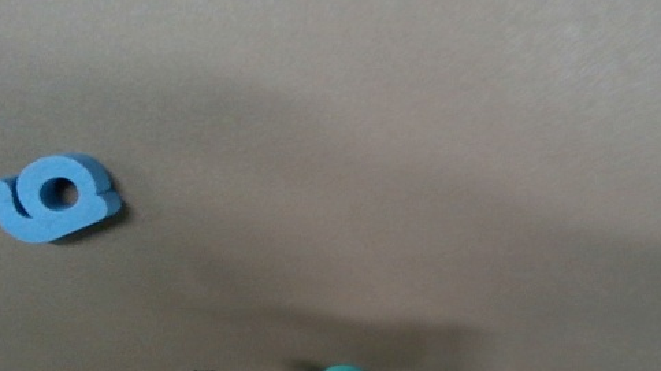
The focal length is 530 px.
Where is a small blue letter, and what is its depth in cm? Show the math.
Position in the image: (29, 210)
Endpoints: (35, 162), (69, 232)
Size in the image = √((69 - 35)² + (232 - 162)²) = 78 px
True size ≈ 2.3 cm
Distance = focal length · true size / size in the image = 530 · 2.3 / 78 = 15.6 cm
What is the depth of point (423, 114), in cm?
16.6
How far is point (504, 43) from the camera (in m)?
0.163
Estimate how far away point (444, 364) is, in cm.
18.4
